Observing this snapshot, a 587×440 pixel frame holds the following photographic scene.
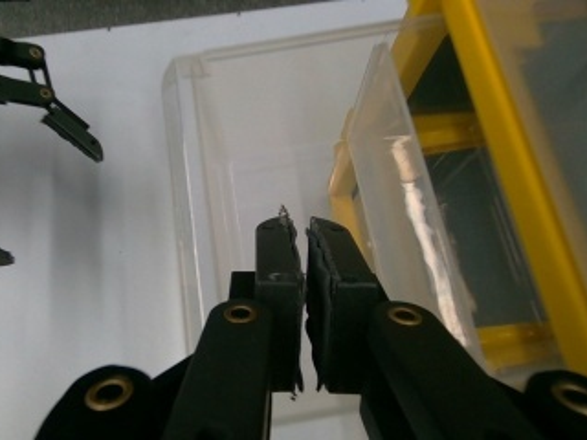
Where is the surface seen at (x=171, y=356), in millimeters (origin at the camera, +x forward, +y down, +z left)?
(295, 104, 93)

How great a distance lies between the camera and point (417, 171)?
0.135m

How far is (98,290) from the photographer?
12.02 inches

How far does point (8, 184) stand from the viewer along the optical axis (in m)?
0.323

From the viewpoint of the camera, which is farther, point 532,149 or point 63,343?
point 63,343

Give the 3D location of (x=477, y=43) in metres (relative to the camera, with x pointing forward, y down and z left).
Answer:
(0.123, -0.053, -0.054)

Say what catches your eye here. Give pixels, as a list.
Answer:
- small screw (285, 213)

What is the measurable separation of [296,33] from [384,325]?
0.380 meters

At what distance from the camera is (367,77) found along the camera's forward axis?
168 millimetres

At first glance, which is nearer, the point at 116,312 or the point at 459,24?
the point at 459,24

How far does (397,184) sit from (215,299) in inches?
3.30

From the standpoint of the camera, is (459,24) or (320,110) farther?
(320,110)

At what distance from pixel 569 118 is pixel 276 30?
33.6 cm

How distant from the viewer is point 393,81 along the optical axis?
0.468 feet

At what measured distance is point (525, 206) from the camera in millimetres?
113

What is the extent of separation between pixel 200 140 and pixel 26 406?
0.897 feet

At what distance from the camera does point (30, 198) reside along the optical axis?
32.2cm

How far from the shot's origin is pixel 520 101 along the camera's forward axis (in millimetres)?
115
